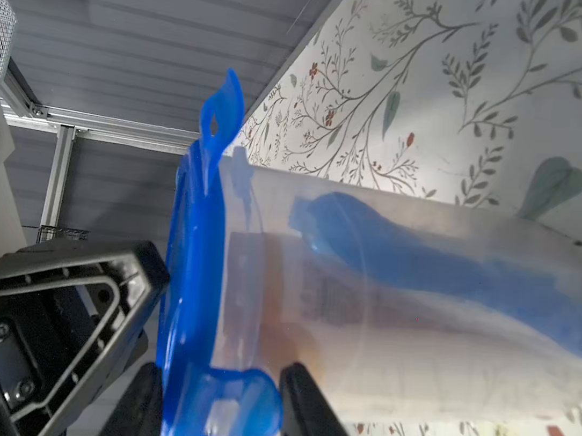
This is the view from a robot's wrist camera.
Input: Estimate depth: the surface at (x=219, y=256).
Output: The camera is 0.095 m from the surface at (x=219, y=256).
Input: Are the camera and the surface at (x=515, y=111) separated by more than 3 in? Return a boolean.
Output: True
